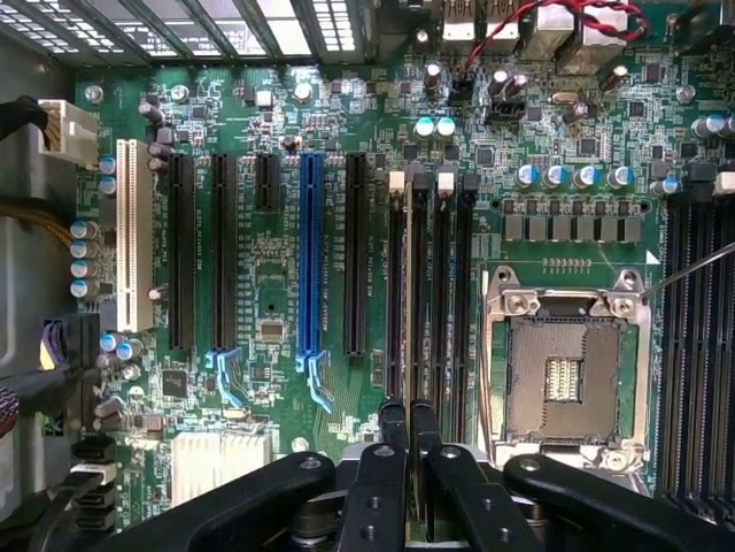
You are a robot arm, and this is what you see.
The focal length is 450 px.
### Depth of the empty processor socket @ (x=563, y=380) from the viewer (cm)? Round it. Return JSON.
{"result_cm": 21}

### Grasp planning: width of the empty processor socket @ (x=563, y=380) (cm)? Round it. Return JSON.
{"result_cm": 5}

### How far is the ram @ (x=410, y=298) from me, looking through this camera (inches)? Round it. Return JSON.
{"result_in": 8}

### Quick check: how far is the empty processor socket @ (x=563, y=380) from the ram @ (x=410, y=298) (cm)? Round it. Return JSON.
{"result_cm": 8}

